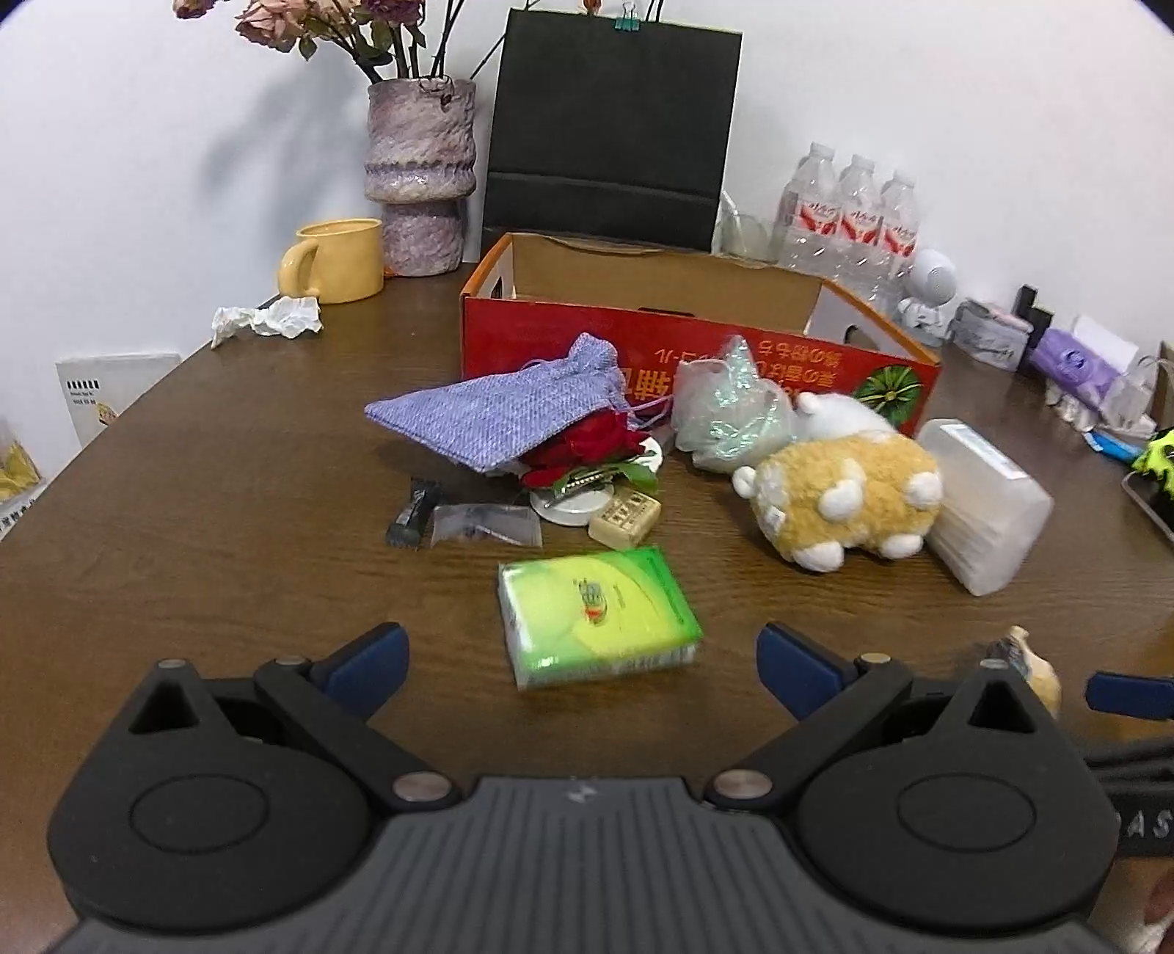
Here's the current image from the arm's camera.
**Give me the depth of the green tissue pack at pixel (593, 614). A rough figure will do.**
0.19m

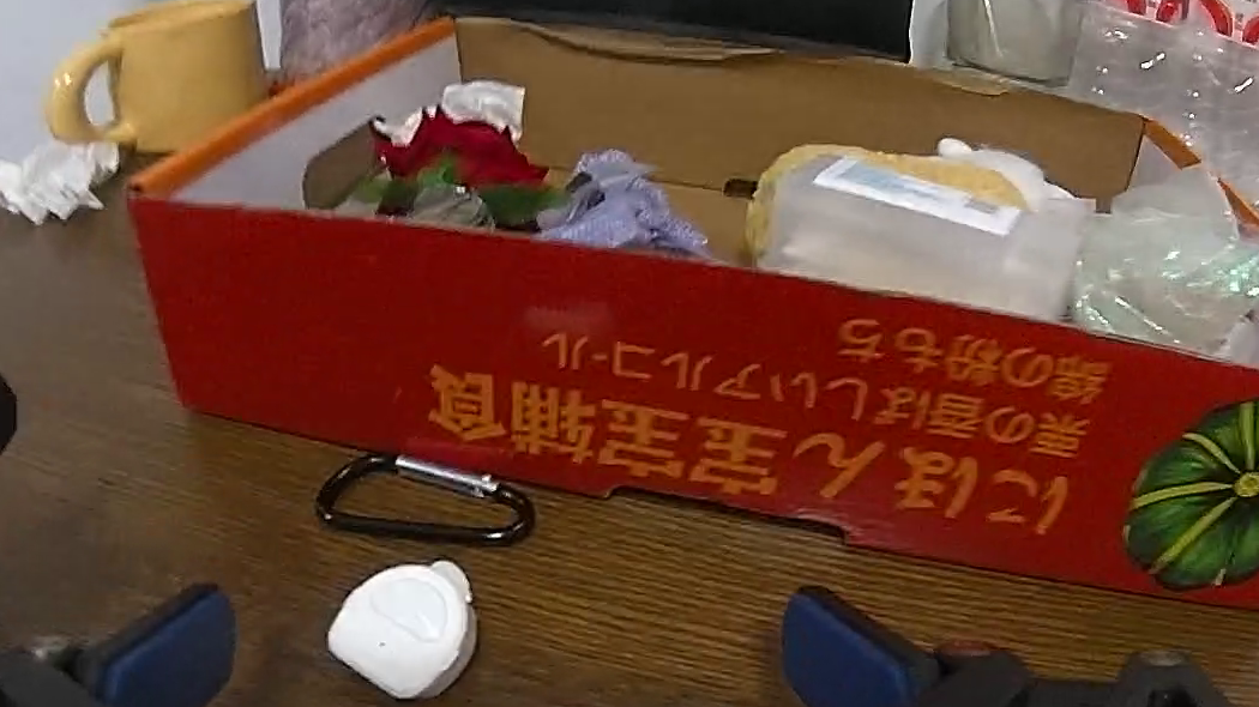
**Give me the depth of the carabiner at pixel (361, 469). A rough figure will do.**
0.23m

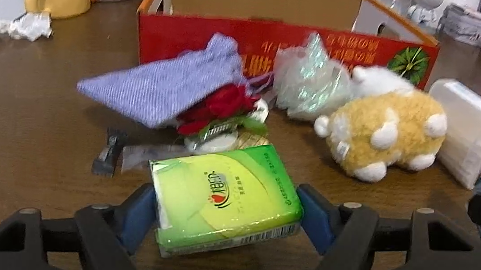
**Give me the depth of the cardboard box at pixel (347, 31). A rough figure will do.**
0.31m

